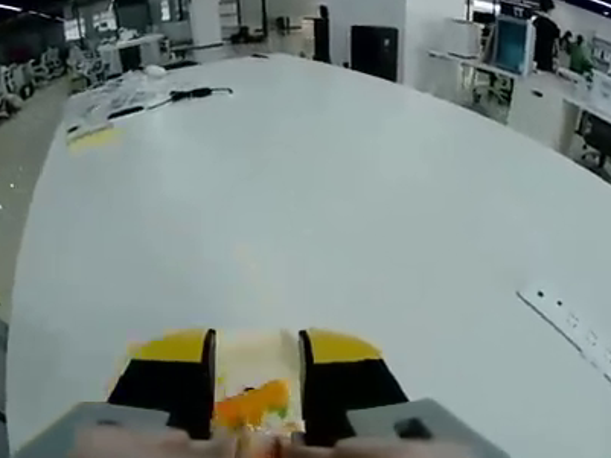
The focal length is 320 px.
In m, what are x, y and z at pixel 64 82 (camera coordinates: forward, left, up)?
(4.764, 4.931, 2.945)

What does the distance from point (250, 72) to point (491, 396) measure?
1.35 metres

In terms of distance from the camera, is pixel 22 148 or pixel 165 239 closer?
pixel 165 239

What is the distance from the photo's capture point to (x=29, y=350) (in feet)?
0.79

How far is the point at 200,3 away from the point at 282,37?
1.85 meters

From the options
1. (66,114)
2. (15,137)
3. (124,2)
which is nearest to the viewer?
(66,114)

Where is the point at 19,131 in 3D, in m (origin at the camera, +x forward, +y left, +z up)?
(3.068, 4.044, 1.279)

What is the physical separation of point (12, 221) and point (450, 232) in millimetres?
2682

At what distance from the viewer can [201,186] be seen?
0.51 meters

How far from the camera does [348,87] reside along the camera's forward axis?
102.7 centimetres

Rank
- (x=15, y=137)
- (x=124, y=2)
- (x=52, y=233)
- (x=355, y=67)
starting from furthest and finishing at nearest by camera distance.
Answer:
1. (x=124, y=2)
2. (x=15, y=137)
3. (x=355, y=67)
4. (x=52, y=233)

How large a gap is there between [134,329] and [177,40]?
22.092 feet

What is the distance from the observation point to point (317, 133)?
69.0 cm

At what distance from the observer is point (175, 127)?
73.0 cm

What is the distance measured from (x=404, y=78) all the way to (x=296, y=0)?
4.63m

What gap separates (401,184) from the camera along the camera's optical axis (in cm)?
52.9

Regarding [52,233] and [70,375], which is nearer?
[70,375]

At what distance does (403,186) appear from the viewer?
0.53 m

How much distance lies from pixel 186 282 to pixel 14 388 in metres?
0.25

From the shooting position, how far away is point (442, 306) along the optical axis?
0.33 m

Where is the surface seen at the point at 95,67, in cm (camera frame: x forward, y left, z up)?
(394.9, 340.0, 260.4)

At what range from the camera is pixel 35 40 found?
12.702 feet

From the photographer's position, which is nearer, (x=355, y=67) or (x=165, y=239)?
(x=165, y=239)
